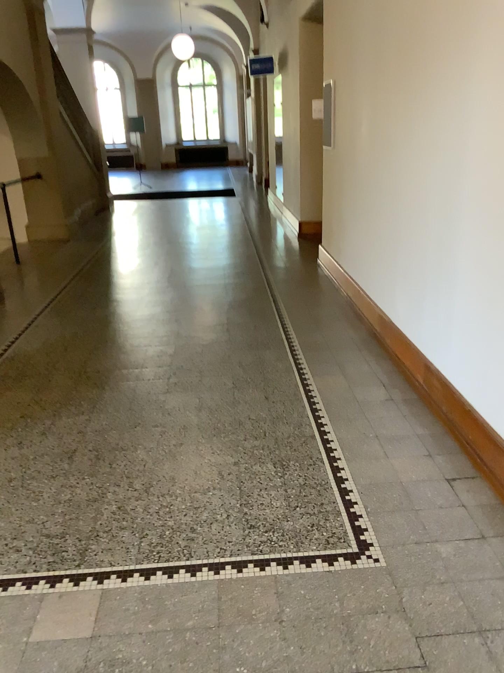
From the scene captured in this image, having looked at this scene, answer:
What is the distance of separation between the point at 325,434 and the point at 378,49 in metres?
2.57

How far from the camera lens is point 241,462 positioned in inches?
105

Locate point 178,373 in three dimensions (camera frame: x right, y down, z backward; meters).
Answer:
(-0.47, 0.29, -3.67)

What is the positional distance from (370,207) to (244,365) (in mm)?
1543

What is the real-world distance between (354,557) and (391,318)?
2130 millimetres

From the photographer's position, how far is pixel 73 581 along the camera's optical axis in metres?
1.99

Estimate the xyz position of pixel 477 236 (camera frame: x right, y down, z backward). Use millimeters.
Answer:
(997, -406, -2455)

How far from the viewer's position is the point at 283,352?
3.92 m

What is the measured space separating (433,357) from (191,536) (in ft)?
5.51

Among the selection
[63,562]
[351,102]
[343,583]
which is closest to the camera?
[343,583]

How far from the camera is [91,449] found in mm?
2816

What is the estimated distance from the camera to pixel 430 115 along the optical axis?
114 inches

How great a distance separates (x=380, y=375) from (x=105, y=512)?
188 cm

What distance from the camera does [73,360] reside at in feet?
12.9

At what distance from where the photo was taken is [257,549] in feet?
6.88

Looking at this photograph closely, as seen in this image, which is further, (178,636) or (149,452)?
(149,452)

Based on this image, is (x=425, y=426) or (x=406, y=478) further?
(x=425, y=426)

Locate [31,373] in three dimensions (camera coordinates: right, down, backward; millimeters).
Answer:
(-1478, 297, -3764)

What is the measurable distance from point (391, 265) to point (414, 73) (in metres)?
1.18

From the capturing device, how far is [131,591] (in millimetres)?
1928

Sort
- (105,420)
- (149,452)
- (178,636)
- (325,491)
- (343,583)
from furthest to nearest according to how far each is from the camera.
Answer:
(105,420), (149,452), (325,491), (343,583), (178,636)

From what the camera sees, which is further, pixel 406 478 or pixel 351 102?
pixel 351 102

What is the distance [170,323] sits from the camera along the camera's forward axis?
459 centimetres
